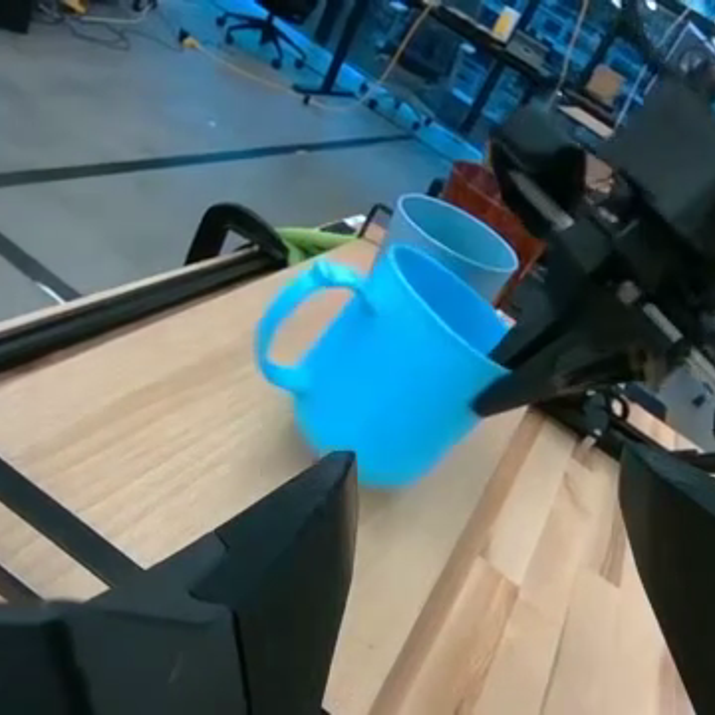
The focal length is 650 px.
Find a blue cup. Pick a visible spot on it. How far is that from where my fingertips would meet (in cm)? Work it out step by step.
Where the fingertips would meet: pixel (487, 477), depth ≈ 11.0 cm
Blue cup: pixel (396, 368), depth ≈ 27.1 cm
Ahead = object depth - fingertip depth = 27.1 - 11.0 = 16.1 cm
Right of the fingertips ≈ -2.3 cm
Down from the fingertips ≈ -1.7 cm
Total distance = √(ahead² + right² + down²) = √(16.1² + (-2.3)² + (-1.7)²) = 16.4 cm
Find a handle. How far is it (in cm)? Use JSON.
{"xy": [294, 376], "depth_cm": 28.4}
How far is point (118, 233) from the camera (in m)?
2.35
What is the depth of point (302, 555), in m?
0.07
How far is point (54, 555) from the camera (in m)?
0.22
